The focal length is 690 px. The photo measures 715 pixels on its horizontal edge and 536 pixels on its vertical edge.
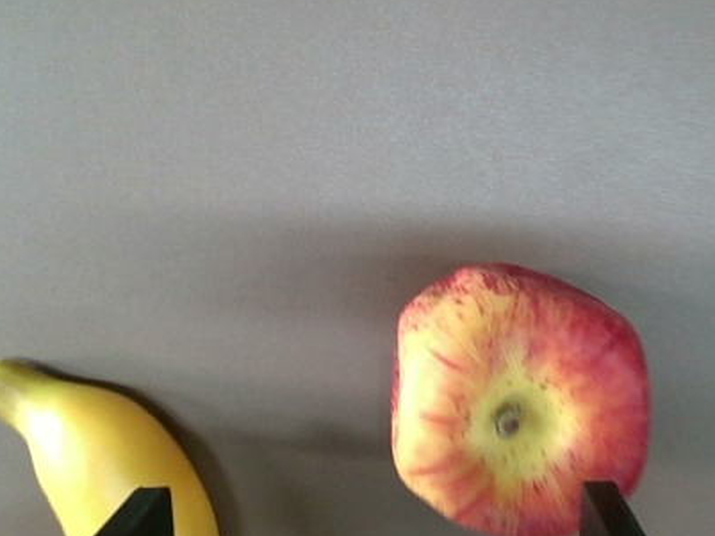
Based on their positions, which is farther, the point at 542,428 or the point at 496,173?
the point at 496,173

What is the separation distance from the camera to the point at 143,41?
22.6 cm

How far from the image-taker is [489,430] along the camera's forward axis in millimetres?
165

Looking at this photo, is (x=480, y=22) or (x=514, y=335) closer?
(x=514, y=335)

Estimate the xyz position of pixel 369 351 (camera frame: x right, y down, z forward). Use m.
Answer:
(0.004, 0.027, 0.226)

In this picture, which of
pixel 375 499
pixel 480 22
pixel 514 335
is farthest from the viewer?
pixel 375 499

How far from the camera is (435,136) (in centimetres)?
21.5

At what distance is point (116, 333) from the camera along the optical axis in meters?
0.238

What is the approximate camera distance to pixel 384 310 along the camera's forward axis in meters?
0.224

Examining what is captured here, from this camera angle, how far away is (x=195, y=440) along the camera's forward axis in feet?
0.780

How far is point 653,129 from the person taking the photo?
20.5cm

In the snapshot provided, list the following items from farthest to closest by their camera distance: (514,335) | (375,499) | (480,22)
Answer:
(375,499) → (480,22) → (514,335)

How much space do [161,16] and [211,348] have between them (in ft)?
0.355

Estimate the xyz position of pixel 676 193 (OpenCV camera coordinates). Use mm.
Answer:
(99, -23, 206)

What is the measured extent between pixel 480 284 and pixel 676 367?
0.088 meters

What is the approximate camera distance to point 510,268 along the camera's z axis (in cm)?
19.9

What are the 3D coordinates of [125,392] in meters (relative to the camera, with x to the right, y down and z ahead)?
(-0.076, 0.041, 0.239)

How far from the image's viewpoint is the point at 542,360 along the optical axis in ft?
0.522

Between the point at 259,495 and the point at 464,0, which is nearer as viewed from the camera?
the point at 464,0

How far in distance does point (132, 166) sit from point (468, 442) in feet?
0.463

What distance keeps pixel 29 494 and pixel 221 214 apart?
4.64 inches

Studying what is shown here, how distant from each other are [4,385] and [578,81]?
0.670ft

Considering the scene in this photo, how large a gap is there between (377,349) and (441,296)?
5.8 centimetres
